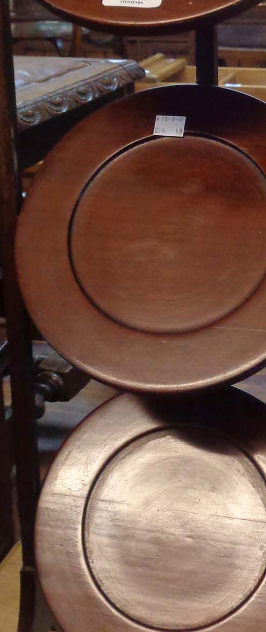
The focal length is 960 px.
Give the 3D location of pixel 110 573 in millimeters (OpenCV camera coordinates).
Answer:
(-24, 275, 1081)

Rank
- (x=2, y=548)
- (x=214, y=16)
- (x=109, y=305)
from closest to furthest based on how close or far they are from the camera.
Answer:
1. (x=214, y=16)
2. (x=109, y=305)
3. (x=2, y=548)

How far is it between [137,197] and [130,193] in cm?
1

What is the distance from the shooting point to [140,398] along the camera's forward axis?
118 centimetres

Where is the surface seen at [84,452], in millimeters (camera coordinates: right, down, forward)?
(-56, 157, 1151)

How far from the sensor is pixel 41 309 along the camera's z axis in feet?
3.10

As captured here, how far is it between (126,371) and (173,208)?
7.7 inches

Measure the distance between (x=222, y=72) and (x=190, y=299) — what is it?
194 cm

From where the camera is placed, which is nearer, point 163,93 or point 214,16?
point 214,16

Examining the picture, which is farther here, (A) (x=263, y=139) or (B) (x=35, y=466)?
(B) (x=35, y=466)

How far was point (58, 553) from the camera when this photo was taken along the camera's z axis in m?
1.09

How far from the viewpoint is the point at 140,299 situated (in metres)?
0.94

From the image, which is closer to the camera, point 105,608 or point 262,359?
point 262,359

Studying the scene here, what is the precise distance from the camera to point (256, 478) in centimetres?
109

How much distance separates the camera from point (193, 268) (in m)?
0.95

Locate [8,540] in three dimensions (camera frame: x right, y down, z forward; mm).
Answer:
(-193, 347, 1561)

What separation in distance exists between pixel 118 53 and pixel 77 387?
2.63m

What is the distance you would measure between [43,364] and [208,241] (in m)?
0.77

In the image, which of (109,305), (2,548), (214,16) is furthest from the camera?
(2,548)

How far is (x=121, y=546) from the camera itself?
3.60 feet

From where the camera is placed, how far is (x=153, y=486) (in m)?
1.12

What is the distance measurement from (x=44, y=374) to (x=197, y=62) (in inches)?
27.0

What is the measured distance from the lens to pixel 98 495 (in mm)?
1132
